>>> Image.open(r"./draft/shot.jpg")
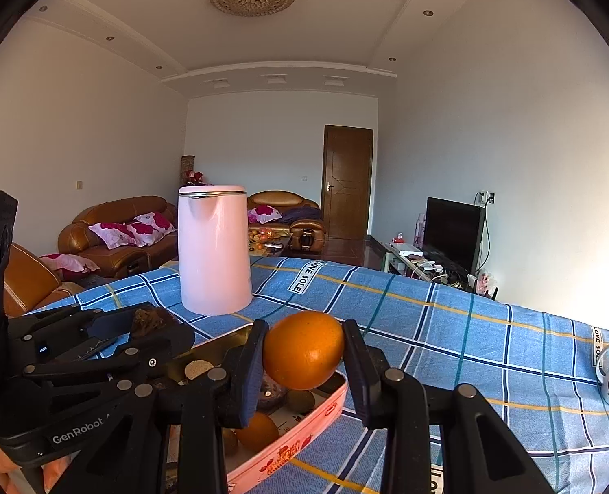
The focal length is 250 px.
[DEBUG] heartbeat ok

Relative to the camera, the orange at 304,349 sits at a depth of 0.1 metres.
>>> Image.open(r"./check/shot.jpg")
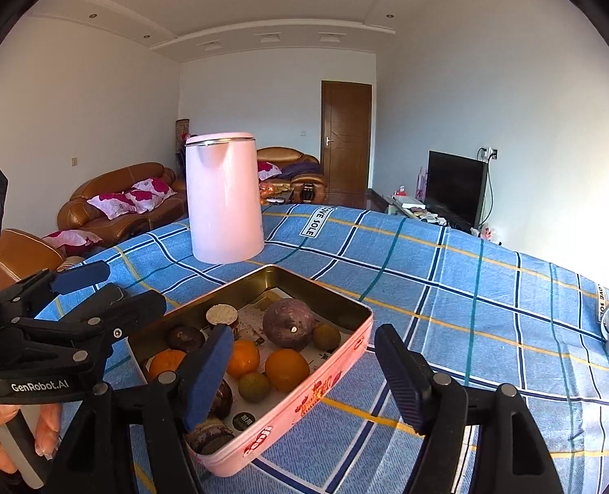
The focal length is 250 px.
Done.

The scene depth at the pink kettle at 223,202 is 0.4 metres.
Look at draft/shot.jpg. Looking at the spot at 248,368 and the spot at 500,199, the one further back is the spot at 500,199.
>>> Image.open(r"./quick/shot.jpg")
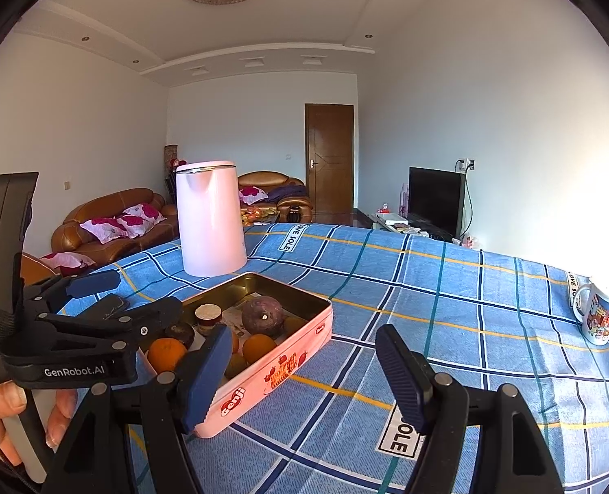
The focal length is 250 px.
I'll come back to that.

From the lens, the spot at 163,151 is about 3.8 metres away.
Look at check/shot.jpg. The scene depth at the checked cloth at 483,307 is 0.3 metres.
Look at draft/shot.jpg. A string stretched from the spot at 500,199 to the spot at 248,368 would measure 1.8 metres.
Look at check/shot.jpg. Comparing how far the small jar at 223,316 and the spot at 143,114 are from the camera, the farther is the spot at 143,114.
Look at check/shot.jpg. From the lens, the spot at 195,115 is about 3.8 metres away.
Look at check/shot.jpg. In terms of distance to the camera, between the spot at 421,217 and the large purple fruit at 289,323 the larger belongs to the spot at 421,217.
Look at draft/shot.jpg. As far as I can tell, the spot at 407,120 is 2.8 metres from the camera.
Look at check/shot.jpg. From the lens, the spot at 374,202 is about 3.9 metres away.
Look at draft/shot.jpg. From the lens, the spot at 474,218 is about 1.3 metres away.
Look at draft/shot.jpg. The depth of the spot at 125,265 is 1.6 metres.
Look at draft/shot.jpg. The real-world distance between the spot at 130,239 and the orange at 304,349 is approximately 2.5 metres.
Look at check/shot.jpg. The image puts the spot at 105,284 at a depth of 0.3 metres.
